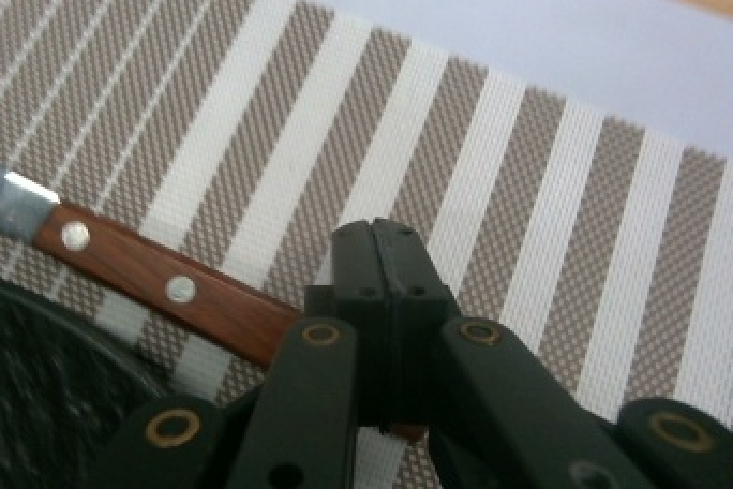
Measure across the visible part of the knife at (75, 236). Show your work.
Real span ≈ 1.2 cm
Edges: (64, 260), (89, 210)
Span in the image = √((89 − 64)² + (260 − 210)²) = 56 px
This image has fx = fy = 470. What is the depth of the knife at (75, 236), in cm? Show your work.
Distance from the camera = focal length × real span / span in the image = 470 × 1.2 / 56 = 10.1 cm
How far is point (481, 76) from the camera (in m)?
0.128
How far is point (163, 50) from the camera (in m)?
0.126
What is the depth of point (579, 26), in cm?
13.3
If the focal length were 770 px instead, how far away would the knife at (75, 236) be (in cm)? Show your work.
Distance from the camera = focal length × real span / span in the image = 770 × 1.2 / 56 = 16.5 cm
